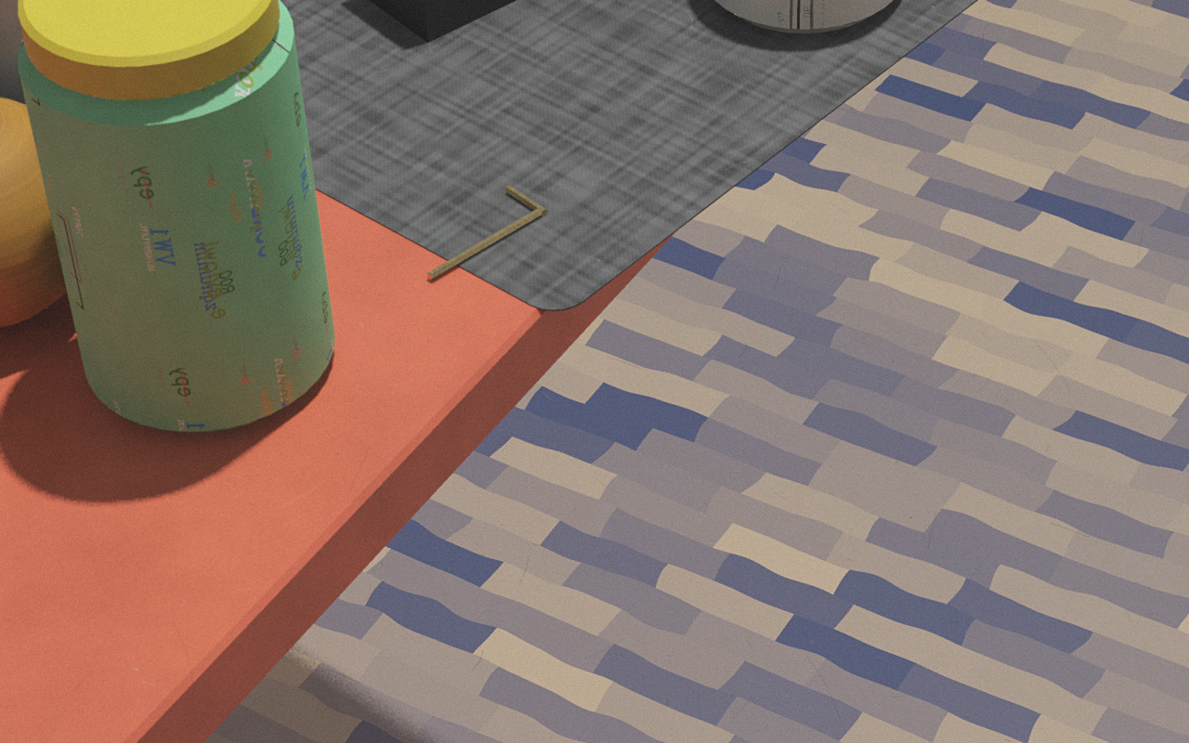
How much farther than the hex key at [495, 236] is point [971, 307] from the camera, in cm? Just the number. 116.0
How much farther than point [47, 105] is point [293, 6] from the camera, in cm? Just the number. 25.4
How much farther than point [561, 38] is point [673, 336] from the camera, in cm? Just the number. 105.9
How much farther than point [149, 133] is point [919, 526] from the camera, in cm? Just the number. 113.4
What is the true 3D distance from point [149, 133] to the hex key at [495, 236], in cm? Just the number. 17.5
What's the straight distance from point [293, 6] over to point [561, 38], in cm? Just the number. 10.6
